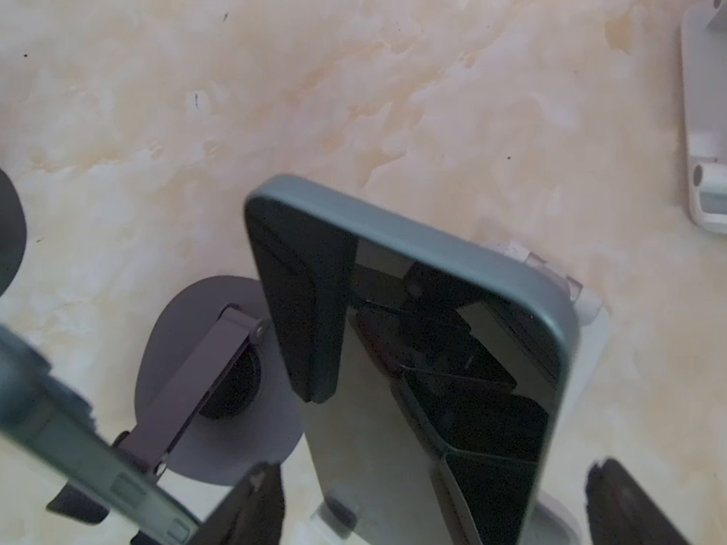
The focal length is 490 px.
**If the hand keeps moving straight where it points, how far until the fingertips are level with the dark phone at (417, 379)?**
14 millimeters along the approach axis.

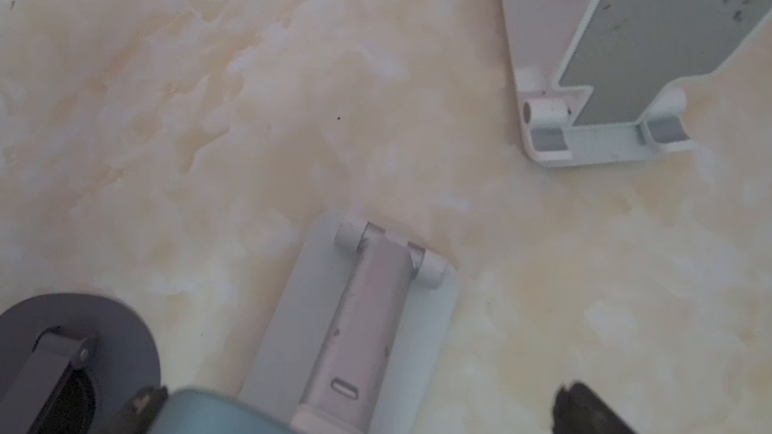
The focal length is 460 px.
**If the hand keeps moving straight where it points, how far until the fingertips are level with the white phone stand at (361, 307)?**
52 millimeters along the approach axis.

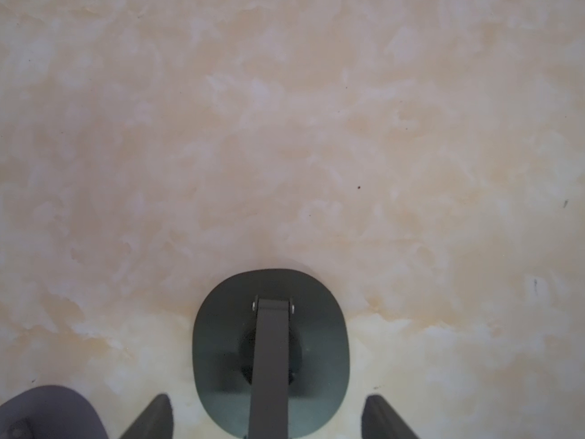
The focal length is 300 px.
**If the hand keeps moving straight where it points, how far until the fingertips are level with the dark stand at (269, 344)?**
38 millimeters along the approach axis.

